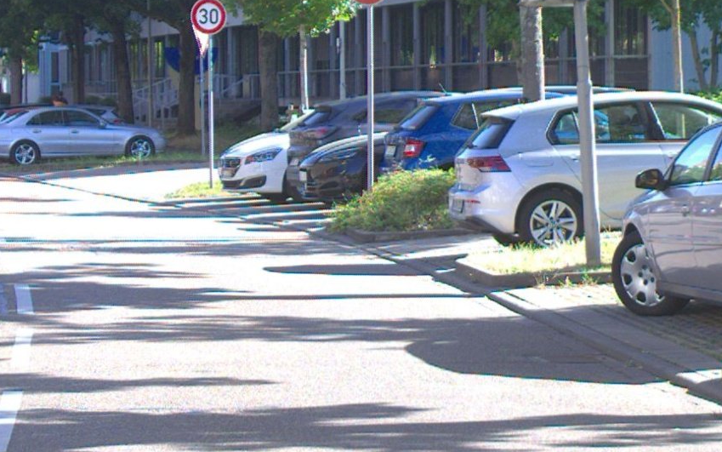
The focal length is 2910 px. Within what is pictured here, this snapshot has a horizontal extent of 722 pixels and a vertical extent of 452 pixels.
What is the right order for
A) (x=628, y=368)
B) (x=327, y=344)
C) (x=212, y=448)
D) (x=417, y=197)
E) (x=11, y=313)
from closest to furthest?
(x=212, y=448), (x=628, y=368), (x=327, y=344), (x=11, y=313), (x=417, y=197)

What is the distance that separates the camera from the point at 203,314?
21.3 m

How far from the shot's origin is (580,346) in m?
19.2

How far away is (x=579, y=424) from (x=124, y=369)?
11.8 ft

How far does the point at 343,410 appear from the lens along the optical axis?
15.0 meters

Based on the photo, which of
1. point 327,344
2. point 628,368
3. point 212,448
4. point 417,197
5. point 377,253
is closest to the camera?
point 212,448

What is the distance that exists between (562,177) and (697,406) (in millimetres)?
11536

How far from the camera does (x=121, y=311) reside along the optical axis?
2136 centimetres

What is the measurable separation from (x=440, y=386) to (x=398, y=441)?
266cm

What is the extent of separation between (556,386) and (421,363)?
1526mm

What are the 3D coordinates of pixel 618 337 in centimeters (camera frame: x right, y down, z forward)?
(172, 74, 1946)

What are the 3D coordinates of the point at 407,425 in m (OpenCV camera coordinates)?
(0.23, 0.97, 14.30)

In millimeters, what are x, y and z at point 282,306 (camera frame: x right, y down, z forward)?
(-597, 605, 22282)

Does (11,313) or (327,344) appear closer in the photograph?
(327,344)

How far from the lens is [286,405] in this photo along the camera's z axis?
49.8 feet

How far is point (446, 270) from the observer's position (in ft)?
87.4

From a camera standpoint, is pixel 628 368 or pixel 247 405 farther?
pixel 628 368

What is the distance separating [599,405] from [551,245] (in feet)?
36.1

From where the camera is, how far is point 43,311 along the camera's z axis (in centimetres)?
2124

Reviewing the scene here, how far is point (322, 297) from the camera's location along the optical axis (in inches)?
907

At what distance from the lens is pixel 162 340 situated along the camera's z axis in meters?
19.0

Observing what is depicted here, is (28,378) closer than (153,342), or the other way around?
(28,378)

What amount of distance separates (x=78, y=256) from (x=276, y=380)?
11397 mm
